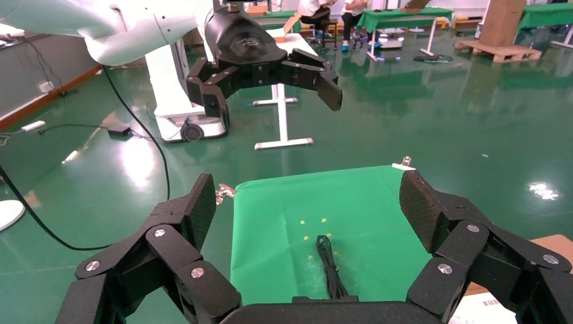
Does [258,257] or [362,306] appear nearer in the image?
[362,306]

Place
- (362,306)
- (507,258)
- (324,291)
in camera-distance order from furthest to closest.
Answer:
(324,291) → (507,258) → (362,306)

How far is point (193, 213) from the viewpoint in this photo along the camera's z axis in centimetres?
11.6

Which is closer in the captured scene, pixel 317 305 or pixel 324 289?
pixel 317 305

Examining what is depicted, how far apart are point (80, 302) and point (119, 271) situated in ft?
0.05

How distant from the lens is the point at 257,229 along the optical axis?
805mm

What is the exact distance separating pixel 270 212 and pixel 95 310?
0.79 metres

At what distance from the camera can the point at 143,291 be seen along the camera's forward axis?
0.317ft

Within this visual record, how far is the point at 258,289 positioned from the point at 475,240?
62.6 centimetres

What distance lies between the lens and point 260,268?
696mm

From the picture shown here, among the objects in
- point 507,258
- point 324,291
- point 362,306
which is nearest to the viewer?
point 362,306

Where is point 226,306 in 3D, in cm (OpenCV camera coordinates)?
(-1.5, 3.4, 7.2)

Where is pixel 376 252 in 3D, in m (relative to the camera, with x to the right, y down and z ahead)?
(0.219, 0.217, 0.730)

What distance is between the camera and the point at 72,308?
0.07 m

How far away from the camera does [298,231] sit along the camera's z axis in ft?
2.61

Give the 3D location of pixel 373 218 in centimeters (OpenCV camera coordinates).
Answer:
(23.9, 15.0, 83.0)

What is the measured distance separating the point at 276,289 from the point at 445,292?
0.63 m

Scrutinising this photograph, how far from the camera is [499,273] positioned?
0.09 meters

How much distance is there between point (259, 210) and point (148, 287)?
776mm

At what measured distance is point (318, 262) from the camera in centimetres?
70.8

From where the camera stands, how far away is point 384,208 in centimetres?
86.1

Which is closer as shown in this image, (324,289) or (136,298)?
(136,298)

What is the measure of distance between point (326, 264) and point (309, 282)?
0.06 metres
